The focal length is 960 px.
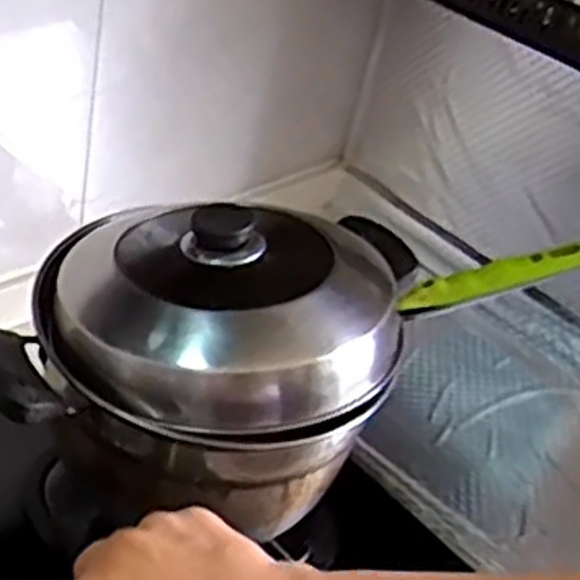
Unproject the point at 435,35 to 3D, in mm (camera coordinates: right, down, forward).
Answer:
(163, -291, 1108)

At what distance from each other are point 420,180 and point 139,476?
2.276 ft

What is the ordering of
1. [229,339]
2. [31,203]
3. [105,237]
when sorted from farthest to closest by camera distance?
[31,203], [105,237], [229,339]

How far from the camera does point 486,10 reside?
2.874 feet

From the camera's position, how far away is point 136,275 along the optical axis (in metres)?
0.638

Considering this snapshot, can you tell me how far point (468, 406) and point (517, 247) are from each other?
210 millimetres

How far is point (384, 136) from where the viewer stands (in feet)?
4.026

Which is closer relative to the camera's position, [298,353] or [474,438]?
[298,353]

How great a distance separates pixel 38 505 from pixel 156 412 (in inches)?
9.85

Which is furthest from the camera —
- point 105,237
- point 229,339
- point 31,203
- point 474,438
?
point 474,438

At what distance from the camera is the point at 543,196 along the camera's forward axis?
3.656ft

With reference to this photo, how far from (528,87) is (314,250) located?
476mm

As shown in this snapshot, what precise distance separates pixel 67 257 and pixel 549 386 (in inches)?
24.45

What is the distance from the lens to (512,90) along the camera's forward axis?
1.077m

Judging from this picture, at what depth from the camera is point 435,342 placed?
43.39 inches

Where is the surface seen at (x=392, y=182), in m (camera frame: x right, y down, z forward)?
(0.128, -0.139, 1.246)

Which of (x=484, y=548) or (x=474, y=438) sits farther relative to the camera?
(x=474, y=438)

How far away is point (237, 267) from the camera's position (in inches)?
25.26

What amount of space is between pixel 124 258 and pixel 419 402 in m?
0.468

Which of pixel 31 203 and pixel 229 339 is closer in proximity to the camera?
pixel 229 339

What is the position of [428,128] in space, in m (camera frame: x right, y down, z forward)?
(0.165, -0.198, 1.188)

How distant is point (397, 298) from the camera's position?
70.0 centimetres

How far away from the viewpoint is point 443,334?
111.6cm
